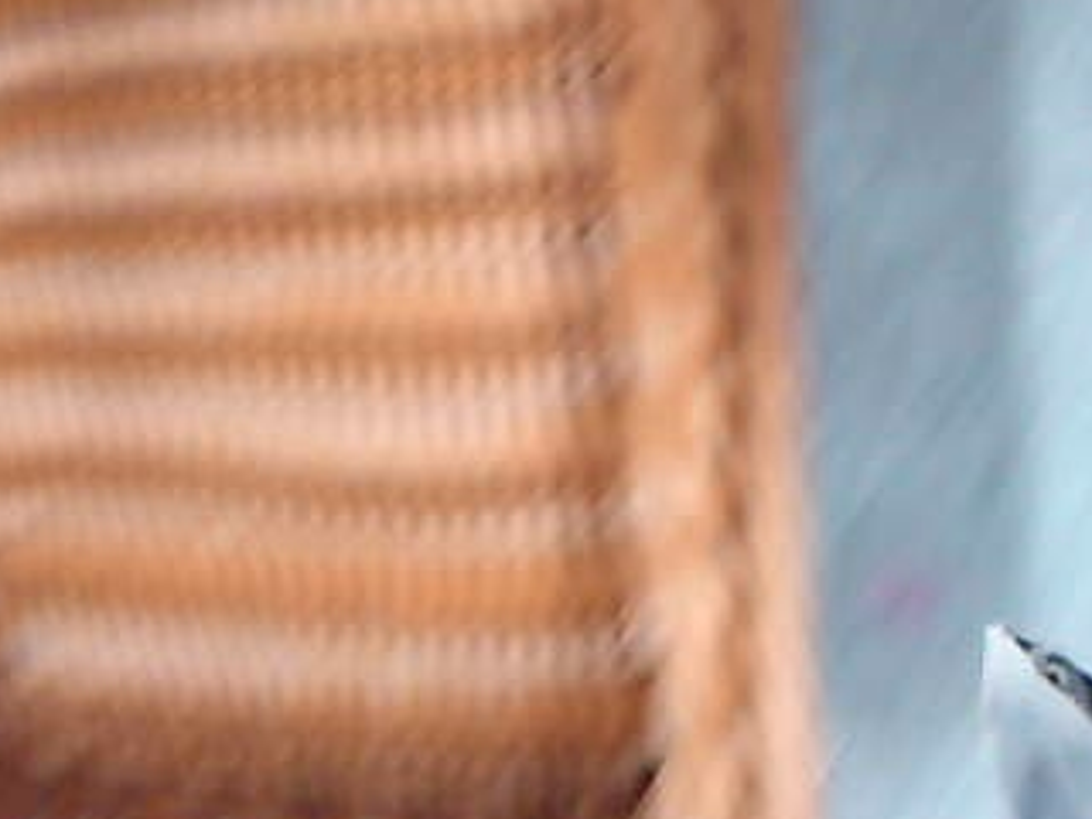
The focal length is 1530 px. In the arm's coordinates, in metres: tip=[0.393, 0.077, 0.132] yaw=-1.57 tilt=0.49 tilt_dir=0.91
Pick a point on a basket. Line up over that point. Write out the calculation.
Basket: pixel (206, 346)
Where the gripper would land: (753, 510)
Offset right in the image ≈ -0.097 m
Offset up in the image ≈ 0.019 m
Image right, in the arm's axes = (cos(yaw), sin(yaw)) = (cos(-1.57), sin(-1.57)) = (0.001, -1.000)
Image up, in the arm's axes = (-sin(yaw), cos(yaw)) = (1.000, 0.001)
Move = offset right × image right + offset up × image up = -0.097 × (0.001, -1.000) + 0.019 × (1.000, 0.001) = (0.019, 0.097) m
Goal = tip + move = (0.393, 0.077) + (0.019, 0.097) = (0.412, 0.174) m
Length of the move = √(0.019² + 0.097²) = 0.099 m
Already lined up (within 0.02 m)? 0.099 ≥ 0.02, so no
